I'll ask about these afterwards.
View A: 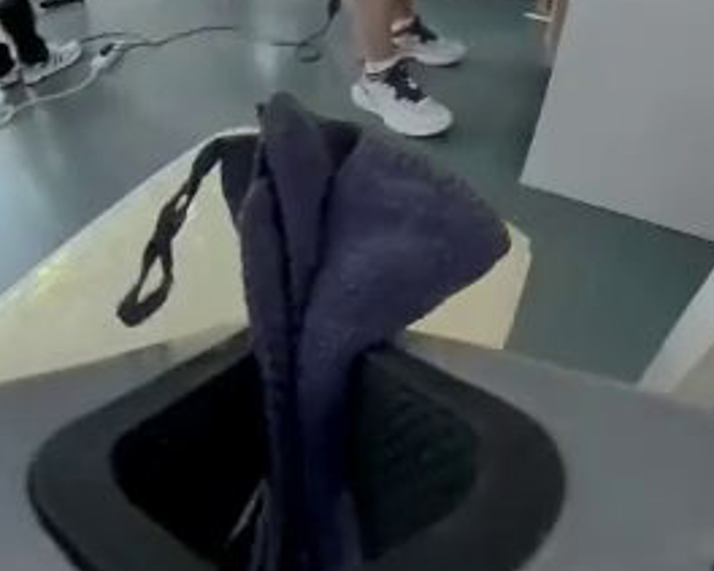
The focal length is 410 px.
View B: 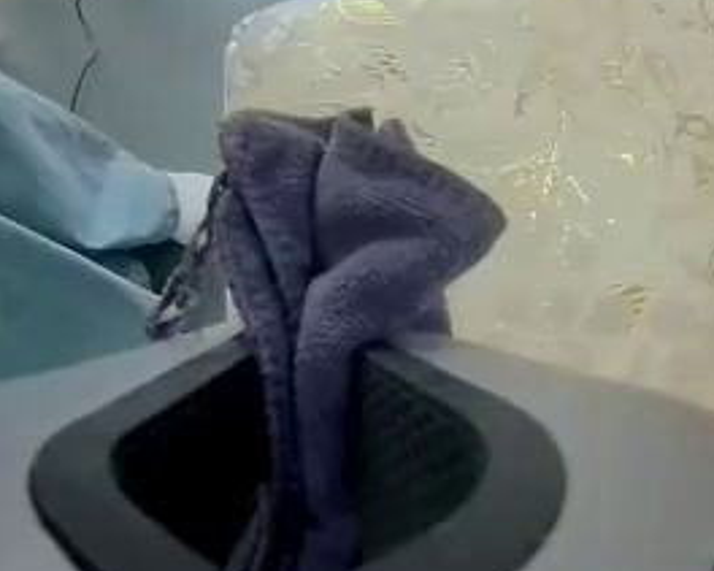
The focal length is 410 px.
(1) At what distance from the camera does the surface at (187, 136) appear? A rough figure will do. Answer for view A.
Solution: 96 cm
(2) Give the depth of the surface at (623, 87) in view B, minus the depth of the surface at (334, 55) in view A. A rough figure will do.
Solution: -108 cm
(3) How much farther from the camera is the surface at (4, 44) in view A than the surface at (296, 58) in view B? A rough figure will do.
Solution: 91 cm
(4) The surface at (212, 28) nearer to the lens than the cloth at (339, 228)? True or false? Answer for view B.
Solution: false
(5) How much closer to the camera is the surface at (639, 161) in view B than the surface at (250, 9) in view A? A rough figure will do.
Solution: 135 cm
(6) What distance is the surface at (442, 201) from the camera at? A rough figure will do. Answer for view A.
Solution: 8 cm
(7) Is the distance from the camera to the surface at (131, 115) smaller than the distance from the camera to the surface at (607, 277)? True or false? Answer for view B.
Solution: false
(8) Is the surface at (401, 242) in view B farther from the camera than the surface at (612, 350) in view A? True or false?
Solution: false
